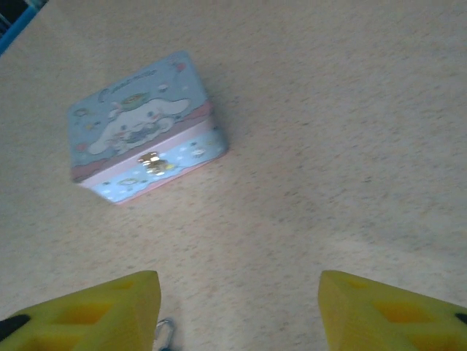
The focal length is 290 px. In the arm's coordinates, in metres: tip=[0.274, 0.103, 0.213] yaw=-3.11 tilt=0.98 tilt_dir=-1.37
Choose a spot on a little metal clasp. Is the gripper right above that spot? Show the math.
Little metal clasp: at (156, 166)
Going straight down, the gripper lands at: (289, 317)
Offset right in the image: about -0.133 m
Offset up in the image: about 0.155 m
Image right, in the arm's axes = (cos(yaw), sin(yaw)) = (cos(-3.11), sin(-3.11)) = (-1.000, -0.032)
Image up, in the arm's axes = (-sin(yaw), cos(yaw)) = (0.032, -1.000)
Move = offset right * image right + offset up * image up = -0.133 * (-1.000, -0.032) + 0.155 * (0.032, -1.000) = (0.138, -0.151) m
Target = tip + move = (0.274, 0.103) + (0.138, -0.151) = (0.412, -0.048) m
Distance to move = sqrt(0.138^2 + (-0.151)^2) = 0.205 m
Lined up (within 0.02 m)? 0.205 >= 0.02, so no
